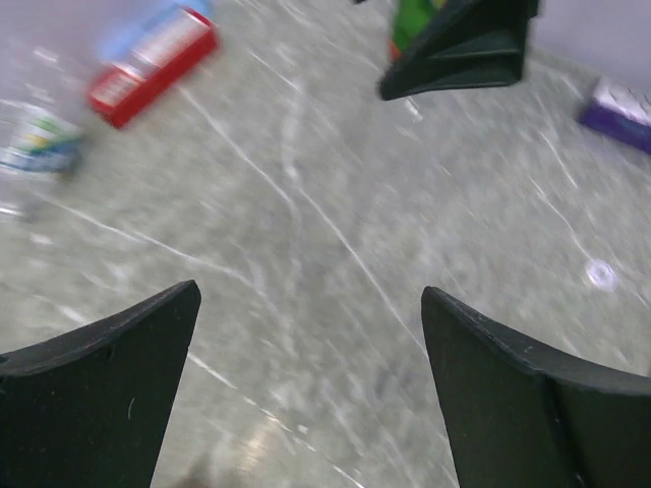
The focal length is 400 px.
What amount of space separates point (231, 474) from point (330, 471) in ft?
0.293

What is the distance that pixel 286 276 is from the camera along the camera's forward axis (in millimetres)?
429

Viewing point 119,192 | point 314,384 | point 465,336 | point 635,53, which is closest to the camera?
point 465,336

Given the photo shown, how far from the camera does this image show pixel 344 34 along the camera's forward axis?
56.8cm

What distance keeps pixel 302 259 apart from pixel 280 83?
25.4 centimetres

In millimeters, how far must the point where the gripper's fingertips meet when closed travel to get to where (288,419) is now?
269

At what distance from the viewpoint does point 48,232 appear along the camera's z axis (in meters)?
0.448

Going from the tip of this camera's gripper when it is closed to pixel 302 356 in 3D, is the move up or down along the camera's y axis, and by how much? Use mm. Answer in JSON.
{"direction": "down", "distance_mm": 92}

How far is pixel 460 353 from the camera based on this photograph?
0.351 ft

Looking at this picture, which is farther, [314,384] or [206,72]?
[206,72]

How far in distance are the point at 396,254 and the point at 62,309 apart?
1.179 ft

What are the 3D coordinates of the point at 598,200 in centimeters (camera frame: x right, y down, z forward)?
(32.3, -5.4, 46.4)

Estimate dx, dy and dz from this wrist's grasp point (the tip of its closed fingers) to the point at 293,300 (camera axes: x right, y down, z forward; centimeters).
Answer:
(-2.6, 3.9, 26.9)

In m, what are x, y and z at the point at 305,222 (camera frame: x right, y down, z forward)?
(-0.021, -0.028, 0.453)

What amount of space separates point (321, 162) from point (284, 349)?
0.739 ft

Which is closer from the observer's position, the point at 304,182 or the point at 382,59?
the point at 304,182

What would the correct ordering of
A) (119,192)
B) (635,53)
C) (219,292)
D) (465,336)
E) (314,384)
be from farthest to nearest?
(635,53) → (119,192) → (219,292) → (314,384) → (465,336)

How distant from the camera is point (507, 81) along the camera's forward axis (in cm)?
22.2

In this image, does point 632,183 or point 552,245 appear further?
point 632,183

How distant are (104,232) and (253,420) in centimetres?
26.8

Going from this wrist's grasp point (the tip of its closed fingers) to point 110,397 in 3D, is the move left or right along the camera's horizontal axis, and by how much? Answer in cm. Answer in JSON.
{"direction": "left", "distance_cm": 4.3}

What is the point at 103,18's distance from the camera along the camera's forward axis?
48.4cm

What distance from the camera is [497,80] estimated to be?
22.2 cm

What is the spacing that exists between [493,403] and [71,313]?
17.55 inches

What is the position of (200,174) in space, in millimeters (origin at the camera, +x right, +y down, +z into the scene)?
(-148, -87, 478)

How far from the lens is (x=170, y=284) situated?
425 mm

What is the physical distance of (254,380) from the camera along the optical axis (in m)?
0.387
